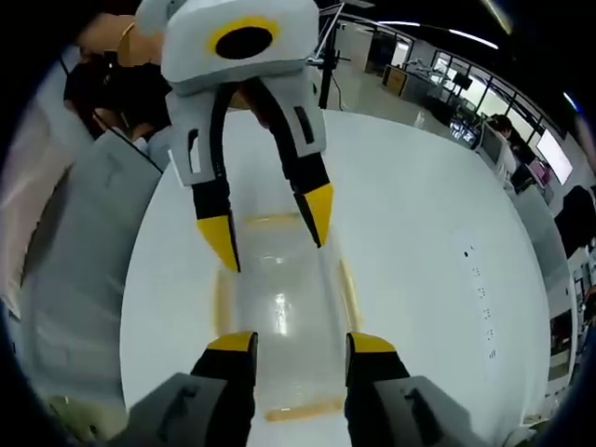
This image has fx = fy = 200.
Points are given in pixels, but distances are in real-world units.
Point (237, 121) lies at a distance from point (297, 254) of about forty centimetres.
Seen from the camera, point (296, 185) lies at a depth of thirteen centimetres.
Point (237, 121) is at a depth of forty-three centimetres.
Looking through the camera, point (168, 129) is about sixty-seven centimetres away.
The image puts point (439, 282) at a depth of twenty-five centimetres.
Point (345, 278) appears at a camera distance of twenty-four centimetres.
